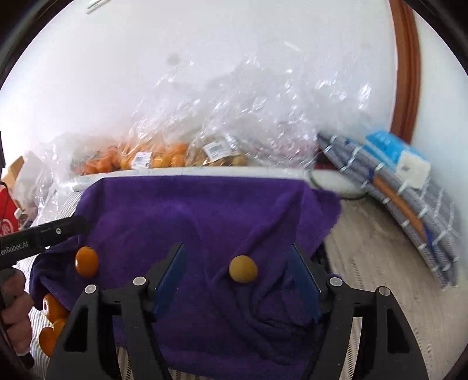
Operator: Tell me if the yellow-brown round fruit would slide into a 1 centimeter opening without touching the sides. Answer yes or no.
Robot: No.
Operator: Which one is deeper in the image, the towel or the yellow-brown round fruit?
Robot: The towel.
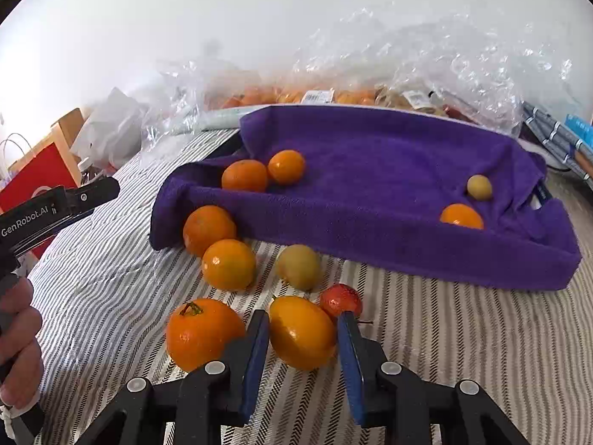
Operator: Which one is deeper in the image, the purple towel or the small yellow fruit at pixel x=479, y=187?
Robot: The purple towel.
